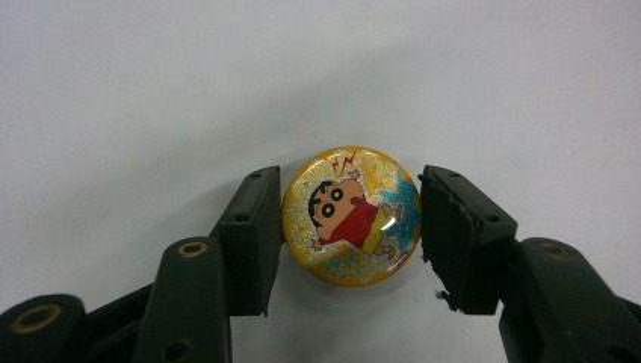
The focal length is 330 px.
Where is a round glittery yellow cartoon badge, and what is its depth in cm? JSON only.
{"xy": [353, 200], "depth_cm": 8.8}
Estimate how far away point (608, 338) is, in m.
0.05
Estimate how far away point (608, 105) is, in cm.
13.7
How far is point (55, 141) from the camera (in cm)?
13.2
